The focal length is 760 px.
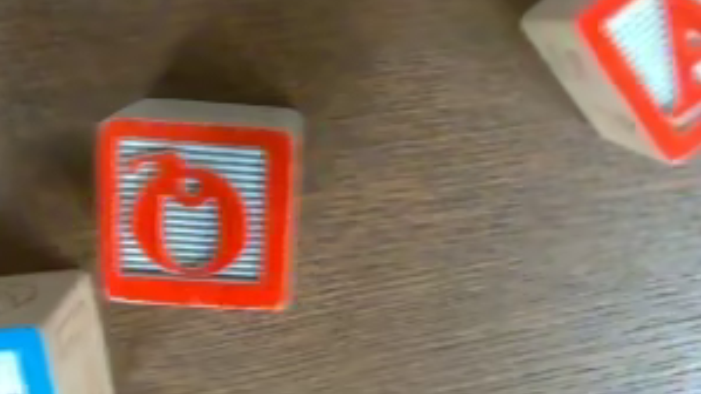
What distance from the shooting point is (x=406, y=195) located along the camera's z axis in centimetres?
15.4

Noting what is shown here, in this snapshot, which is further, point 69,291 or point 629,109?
point 69,291

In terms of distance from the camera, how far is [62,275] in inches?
5.95

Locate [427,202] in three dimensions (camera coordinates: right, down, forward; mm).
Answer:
(16, 1, 154)

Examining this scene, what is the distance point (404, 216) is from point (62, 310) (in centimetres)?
6.7

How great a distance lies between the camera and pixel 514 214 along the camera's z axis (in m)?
0.156

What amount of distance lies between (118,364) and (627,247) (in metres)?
0.109

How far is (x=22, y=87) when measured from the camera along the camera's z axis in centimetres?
14.6

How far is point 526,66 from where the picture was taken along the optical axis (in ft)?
0.490

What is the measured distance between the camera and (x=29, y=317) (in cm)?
12.9

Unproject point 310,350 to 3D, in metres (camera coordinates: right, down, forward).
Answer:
(-0.008, 0.033, 0.160)

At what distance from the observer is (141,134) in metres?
0.118

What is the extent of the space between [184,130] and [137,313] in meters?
0.054

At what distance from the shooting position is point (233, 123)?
0.123m

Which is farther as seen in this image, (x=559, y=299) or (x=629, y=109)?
(x=559, y=299)

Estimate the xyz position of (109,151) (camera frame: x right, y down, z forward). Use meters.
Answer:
(-0.037, -0.007, 0.119)

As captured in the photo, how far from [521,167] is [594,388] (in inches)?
2.10

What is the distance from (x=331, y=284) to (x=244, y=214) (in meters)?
0.041

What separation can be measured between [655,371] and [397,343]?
0.058 metres

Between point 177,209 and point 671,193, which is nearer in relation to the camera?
point 177,209

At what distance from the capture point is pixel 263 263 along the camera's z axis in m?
0.124
